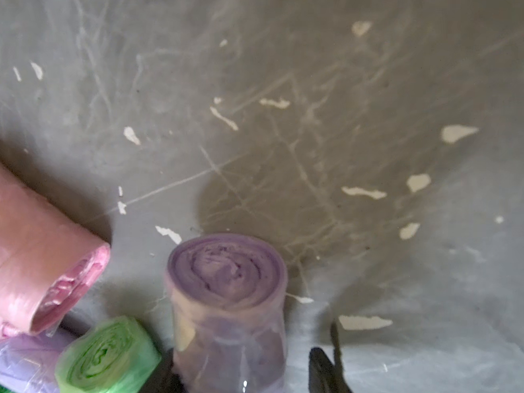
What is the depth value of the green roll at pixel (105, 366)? 10.8 cm.
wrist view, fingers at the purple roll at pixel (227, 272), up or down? Up.
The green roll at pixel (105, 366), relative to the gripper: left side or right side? Left.
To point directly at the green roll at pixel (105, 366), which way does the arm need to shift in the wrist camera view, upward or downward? Down.
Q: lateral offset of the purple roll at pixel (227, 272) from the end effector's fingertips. Left: 0.4 cm.
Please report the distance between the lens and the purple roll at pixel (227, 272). 7.9 cm.
